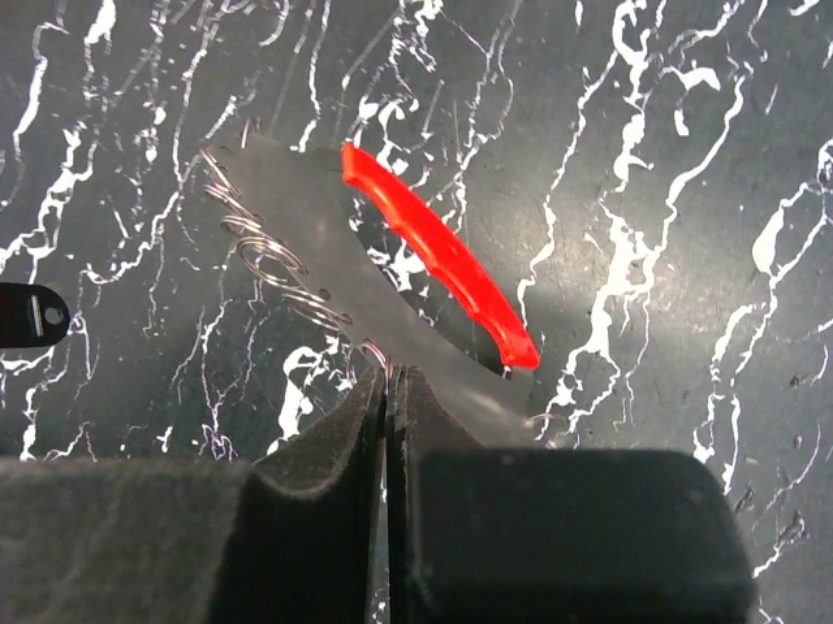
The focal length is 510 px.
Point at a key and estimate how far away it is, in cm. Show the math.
Position in the image: (27, 315)
Edges: (35, 285), (35, 347)
Span in pixels = 347 - 285 = 62 px
Real span ≈ 2.1 cm
Depth = focal length × real span / span in pixels = 510 × 2.1 / 62 = 17.3 cm
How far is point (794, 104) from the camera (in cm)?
21.3
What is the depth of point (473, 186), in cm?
24.6
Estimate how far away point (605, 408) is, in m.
0.235
